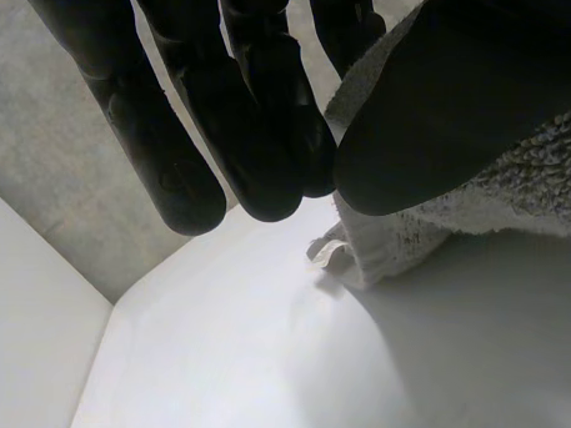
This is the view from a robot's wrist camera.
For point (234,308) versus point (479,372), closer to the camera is point (479,372).
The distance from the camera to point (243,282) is 479 mm.
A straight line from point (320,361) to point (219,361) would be 114 mm long.
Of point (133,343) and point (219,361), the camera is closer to point (219,361).
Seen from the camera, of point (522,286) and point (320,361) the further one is point (320,361).
